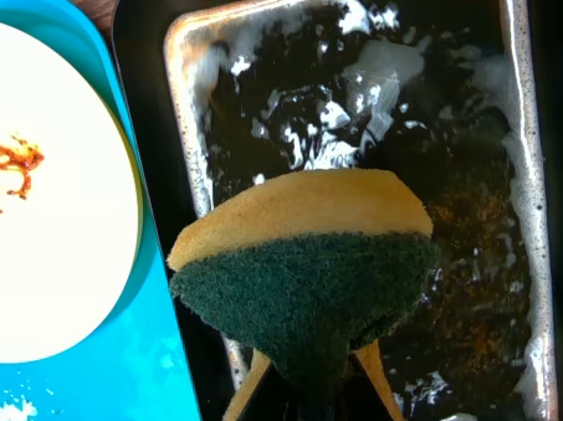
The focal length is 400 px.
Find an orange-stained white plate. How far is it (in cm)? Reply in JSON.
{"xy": [25, 266], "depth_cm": 24.0}
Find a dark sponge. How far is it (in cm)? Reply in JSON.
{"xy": [305, 296], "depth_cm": 7.2}
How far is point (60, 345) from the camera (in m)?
0.23
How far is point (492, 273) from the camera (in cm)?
20.5
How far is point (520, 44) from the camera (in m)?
0.18
